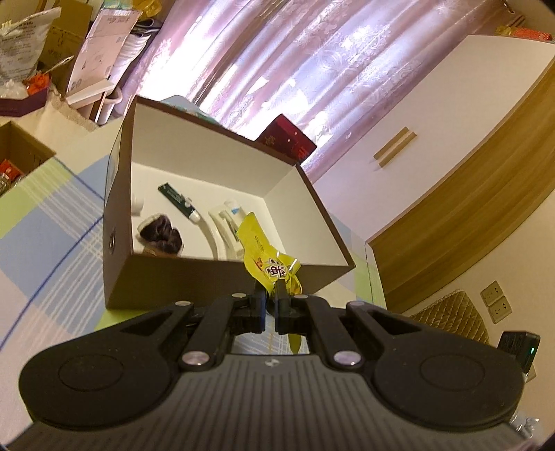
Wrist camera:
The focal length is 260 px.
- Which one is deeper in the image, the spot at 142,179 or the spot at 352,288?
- The spot at 352,288
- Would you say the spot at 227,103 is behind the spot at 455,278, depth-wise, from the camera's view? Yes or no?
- Yes
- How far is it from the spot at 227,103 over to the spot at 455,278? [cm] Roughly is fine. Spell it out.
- One hundred fifty-two centimetres
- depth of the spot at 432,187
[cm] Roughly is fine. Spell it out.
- Seventy-two centimetres
